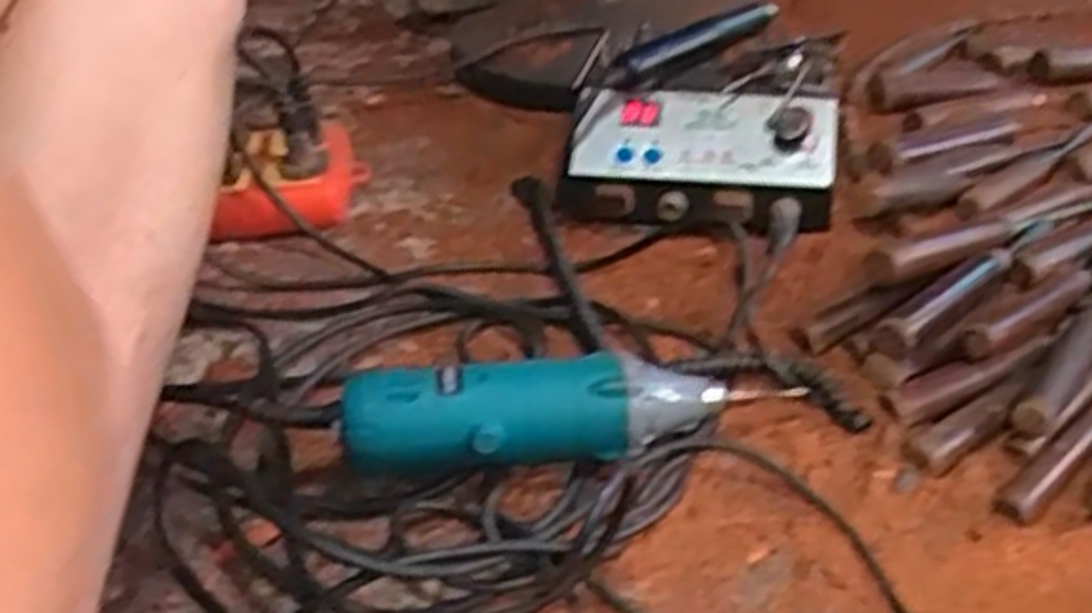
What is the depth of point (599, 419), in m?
0.570
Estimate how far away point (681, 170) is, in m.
0.762
